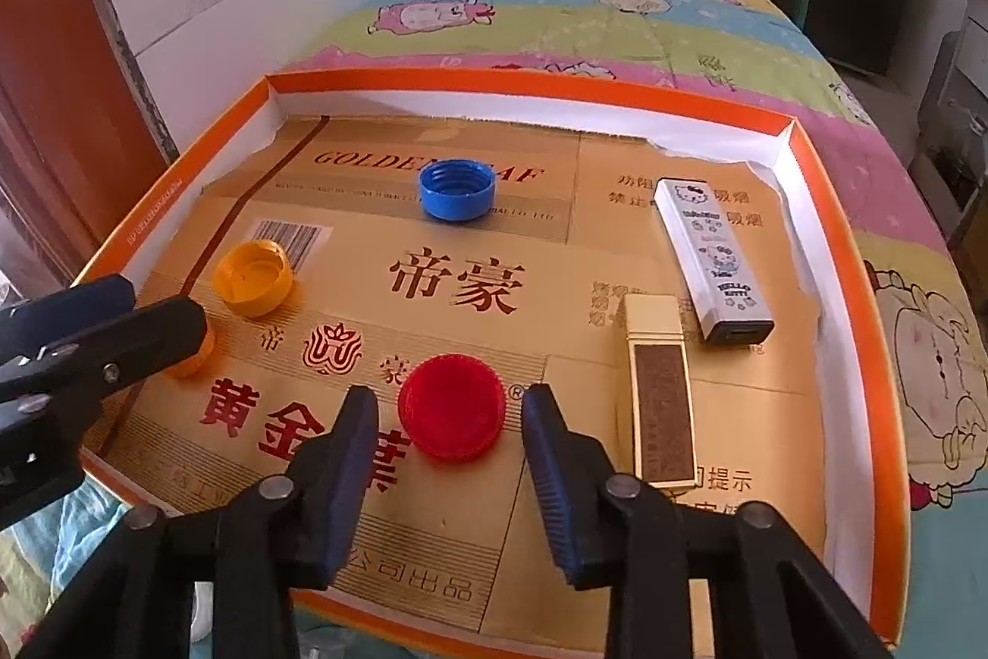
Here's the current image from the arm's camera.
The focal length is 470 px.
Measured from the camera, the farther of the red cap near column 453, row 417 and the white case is the white case.
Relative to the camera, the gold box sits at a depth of 11.5 cm.
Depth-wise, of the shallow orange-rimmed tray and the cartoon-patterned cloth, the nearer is the shallow orange-rimmed tray.
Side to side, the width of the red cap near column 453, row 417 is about 3.0 cm.
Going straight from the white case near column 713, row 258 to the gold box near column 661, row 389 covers 6.2 cm.
